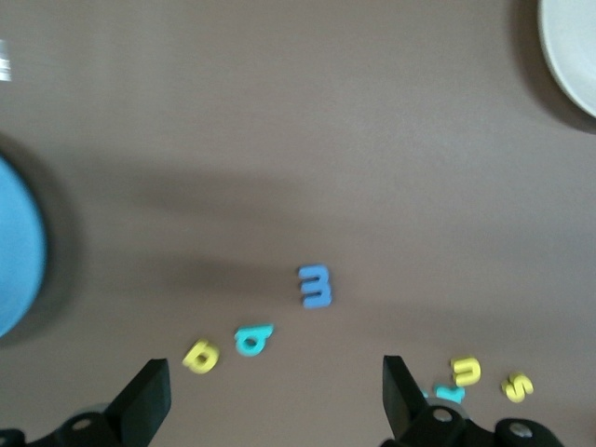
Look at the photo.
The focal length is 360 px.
- EE-frame delta to the round bright blue shallow plate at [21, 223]: 8.6 in left, then 2.1 in up, then 5.3 in forward
